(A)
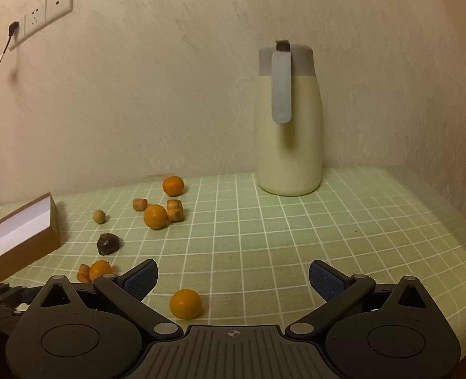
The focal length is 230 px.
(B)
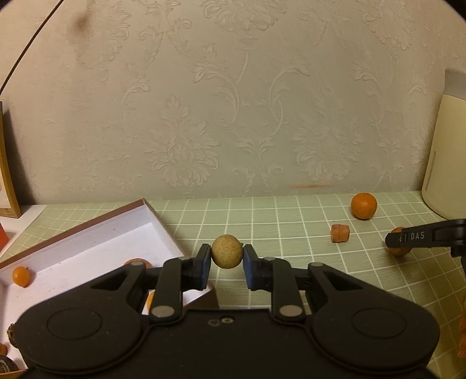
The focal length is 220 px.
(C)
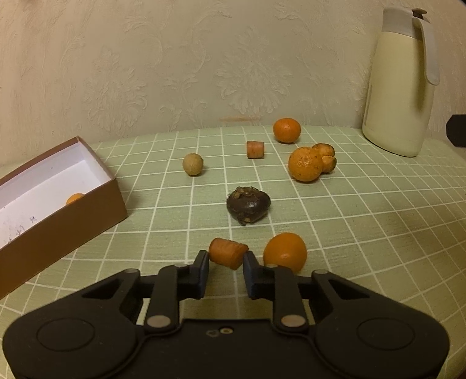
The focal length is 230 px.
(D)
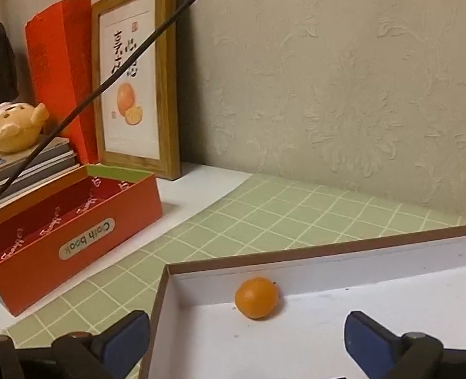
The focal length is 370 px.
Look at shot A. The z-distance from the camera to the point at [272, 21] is 37 cm.
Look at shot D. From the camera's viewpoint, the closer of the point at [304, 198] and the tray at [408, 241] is the tray at [408, 241].
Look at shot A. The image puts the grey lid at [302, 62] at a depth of 30 cm.
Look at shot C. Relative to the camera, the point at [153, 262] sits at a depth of 16 cm.
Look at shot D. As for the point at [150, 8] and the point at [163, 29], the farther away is the point at [150, 8].
